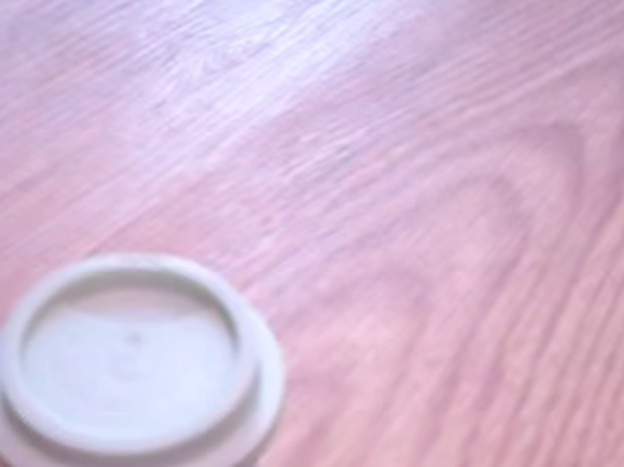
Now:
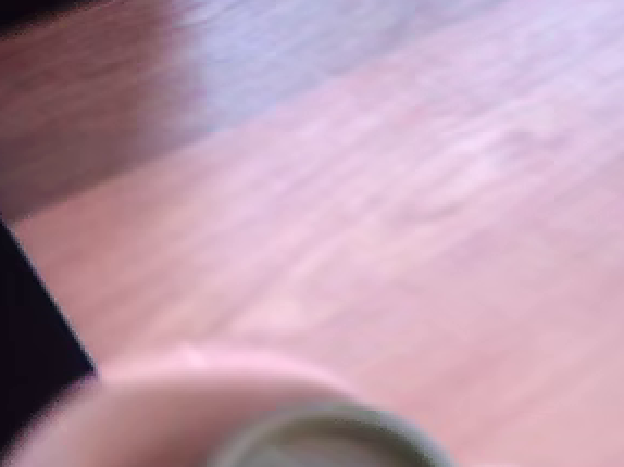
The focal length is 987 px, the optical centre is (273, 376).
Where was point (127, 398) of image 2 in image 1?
out of view
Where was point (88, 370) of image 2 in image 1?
out of view
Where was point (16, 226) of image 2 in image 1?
out of view
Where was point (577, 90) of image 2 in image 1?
out of view
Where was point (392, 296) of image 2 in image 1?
out of view
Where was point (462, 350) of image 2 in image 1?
out of view
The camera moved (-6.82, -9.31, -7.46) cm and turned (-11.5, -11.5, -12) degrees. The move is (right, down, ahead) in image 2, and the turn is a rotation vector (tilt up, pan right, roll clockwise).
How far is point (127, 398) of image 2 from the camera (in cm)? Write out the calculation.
Same point in image 1: out of view, so can't triangulate
Depth ~ 18.4 cm
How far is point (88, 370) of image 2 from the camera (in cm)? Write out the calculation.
Same point in image 1: out of view, so can't triangulate
Depth ~ 27.5 cm
